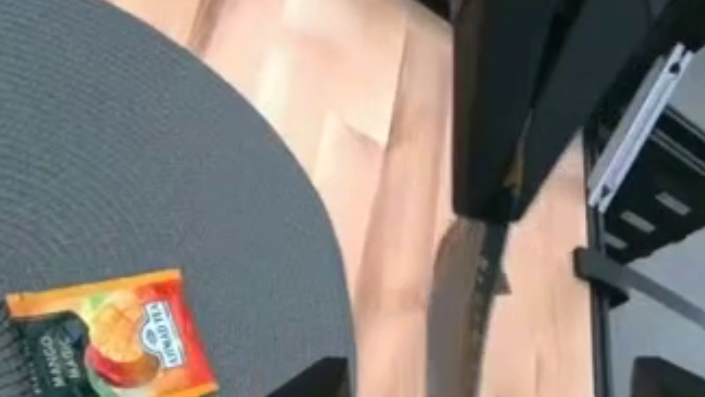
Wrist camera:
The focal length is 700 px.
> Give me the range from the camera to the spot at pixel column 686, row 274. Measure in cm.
approximately 207.6 cm
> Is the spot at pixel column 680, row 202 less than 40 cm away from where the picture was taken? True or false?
false
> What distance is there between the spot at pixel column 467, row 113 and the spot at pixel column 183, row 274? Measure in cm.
approximately 27.3 cm
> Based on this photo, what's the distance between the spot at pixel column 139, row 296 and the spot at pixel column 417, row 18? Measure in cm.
approximately 34.2 cm
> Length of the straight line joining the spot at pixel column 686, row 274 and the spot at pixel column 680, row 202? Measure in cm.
approximately 155.4 cm
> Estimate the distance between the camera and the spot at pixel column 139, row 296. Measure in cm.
approximately 33.7 cm
